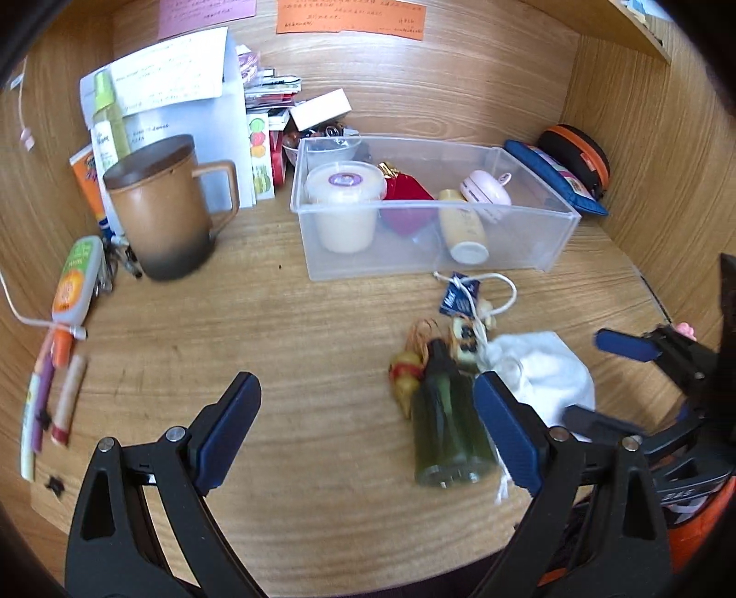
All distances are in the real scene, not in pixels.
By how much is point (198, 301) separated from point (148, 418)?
4.25 inches

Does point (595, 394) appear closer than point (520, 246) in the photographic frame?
Yes

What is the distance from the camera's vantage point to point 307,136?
32.4 centimetres

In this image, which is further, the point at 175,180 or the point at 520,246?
the point at 520,246

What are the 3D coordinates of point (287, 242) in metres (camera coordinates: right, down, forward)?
(-0.080, -0.055, 0.269)

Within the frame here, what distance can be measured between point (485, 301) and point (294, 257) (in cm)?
17.3

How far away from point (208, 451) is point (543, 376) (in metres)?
0.167

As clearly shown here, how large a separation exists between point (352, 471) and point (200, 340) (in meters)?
0.143

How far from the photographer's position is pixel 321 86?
0.323 m

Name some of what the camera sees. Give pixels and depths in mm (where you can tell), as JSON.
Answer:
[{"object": "desk", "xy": [285, 340], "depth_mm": 195}, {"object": "tagged charm", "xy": [464, 323], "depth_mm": 194}, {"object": "brown lidded mug", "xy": [166, 207], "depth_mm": 175}, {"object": "green bottle", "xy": [448, 428], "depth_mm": 124}, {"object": "clear bin", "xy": [556, 238]}]

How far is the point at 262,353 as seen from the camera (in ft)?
0.610

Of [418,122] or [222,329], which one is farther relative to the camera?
[418,122]

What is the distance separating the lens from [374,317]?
21.5cm

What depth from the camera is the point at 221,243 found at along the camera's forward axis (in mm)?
263

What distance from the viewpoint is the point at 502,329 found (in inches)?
8.44

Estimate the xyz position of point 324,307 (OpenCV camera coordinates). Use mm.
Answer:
(-33, 8, 217)

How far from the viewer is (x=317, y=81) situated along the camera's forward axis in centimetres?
31.6

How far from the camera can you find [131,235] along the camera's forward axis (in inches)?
6.84
